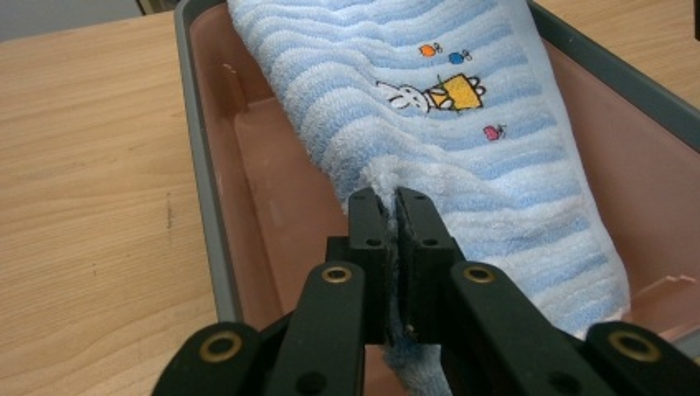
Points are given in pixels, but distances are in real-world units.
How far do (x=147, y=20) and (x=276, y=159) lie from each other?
26.2 cm

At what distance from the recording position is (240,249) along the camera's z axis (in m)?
0.137

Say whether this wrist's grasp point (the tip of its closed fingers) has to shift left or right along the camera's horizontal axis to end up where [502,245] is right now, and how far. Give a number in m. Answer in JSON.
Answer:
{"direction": "right", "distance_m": 0.054}

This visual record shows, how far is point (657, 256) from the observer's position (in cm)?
16.6

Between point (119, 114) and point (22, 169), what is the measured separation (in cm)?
7.4

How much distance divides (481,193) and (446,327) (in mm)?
94

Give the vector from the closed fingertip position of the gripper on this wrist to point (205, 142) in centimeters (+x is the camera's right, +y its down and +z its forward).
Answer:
(-6.7, -3.0, 2.9)

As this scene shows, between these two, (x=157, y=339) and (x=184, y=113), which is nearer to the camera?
(x=157, y=339)

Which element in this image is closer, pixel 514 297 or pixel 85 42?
pixel 514 297

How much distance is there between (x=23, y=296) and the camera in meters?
0.195

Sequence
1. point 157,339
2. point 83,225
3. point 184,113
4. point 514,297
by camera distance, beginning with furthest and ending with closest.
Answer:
point 184,113 → point 83,225 → point 157,339 → point 514,297

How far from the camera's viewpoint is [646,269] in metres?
0.172

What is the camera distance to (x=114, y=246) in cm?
21.3

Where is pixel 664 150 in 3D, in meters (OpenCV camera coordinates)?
(0.136, -0.021, 0.154)

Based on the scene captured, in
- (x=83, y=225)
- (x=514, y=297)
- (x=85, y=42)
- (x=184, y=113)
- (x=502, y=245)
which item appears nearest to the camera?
(x=514, y=297)

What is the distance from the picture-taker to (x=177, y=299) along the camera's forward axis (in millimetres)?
192

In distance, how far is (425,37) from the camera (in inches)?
7.88

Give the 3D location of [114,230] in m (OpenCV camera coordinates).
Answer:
(-0.146, 0.020, 0.220)

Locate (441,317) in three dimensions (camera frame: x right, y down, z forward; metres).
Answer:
(0.020, 0.026, 0.079)

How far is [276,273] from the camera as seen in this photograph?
7.78 inches

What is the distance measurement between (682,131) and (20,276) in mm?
338

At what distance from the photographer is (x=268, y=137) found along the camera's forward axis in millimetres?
262

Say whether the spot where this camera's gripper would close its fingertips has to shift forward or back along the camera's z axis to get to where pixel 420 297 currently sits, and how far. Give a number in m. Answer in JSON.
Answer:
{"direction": "back", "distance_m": 0.033}

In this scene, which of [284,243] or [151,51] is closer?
[284,243]

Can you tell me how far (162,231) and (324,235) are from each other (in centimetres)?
10.0

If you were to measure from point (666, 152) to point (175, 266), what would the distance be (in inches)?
9.80

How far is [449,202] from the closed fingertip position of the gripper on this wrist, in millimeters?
48
